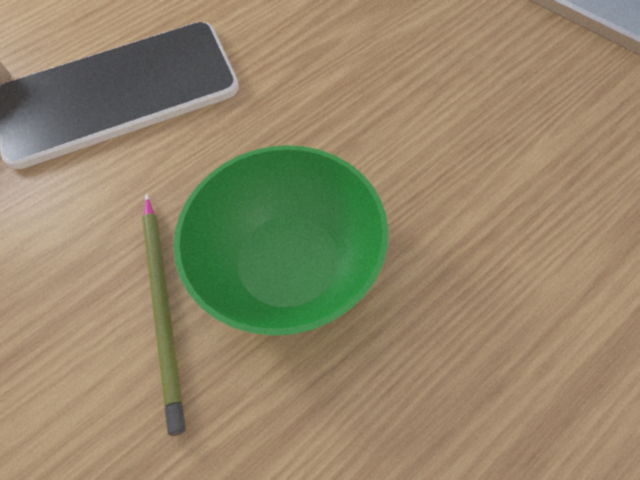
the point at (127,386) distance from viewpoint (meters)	0.249
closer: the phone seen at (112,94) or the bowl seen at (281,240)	bowl
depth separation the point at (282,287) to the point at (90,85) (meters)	0.071
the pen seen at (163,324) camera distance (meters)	0.255
